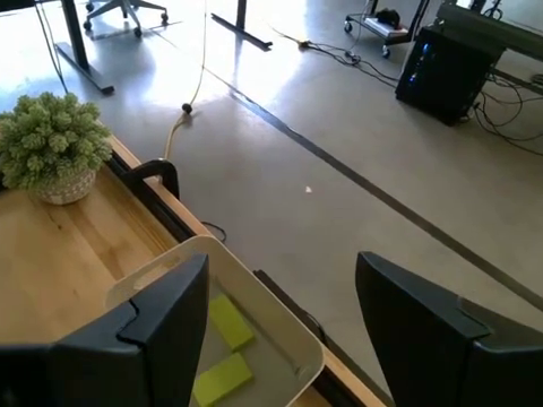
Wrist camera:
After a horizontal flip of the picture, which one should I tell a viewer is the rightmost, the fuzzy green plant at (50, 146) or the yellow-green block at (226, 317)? the fuzzy green plant
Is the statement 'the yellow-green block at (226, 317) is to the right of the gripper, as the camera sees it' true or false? false
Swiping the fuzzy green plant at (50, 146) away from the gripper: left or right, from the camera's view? left
